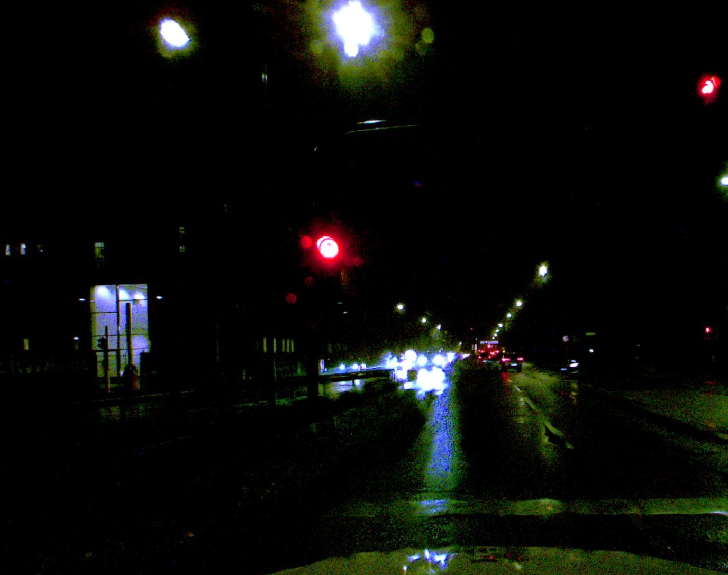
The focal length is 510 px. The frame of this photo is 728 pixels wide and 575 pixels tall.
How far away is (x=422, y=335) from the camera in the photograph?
41993mm

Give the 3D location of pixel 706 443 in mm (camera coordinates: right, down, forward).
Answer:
(5496, 2436, 7196)

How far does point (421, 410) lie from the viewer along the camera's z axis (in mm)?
13486

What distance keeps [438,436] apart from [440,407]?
5093 millimetres

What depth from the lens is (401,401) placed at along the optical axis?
14059 mm

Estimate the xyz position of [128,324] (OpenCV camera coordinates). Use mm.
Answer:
(-12681, 2189, 32085)

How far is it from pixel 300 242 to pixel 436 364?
3373 cm

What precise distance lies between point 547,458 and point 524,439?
1675 mm

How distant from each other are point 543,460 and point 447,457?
1419mm

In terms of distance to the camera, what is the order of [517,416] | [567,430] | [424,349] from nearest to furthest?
[567,430], [517,416], [424,349]

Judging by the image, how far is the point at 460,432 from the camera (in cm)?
966

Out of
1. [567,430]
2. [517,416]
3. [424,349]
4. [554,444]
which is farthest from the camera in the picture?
[424,349]

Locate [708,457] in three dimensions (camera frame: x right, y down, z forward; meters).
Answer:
(4.84, 2.33, 6.25)

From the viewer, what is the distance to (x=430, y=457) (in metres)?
7.53

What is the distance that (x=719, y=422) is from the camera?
29.9 ft

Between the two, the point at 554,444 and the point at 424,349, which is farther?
the point at 424,349

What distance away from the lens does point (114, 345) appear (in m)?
31.6

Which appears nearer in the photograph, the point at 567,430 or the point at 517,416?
the point at 567,430

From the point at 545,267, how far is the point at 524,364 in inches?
623

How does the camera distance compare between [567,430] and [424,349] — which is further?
[424,349]

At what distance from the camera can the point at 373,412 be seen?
37.6ft

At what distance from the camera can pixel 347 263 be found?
9.17 metres

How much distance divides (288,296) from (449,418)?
56426 mm
